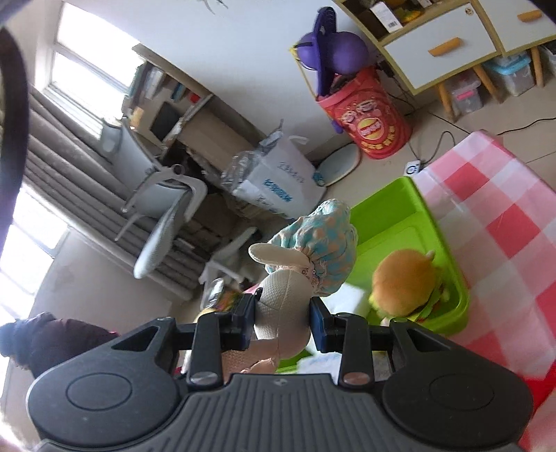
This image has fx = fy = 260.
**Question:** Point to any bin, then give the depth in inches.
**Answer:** (400,195), 13 inches

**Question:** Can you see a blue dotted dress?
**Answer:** Yes

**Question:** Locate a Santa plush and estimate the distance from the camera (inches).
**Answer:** Not visible

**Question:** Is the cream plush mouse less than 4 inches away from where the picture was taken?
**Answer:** No

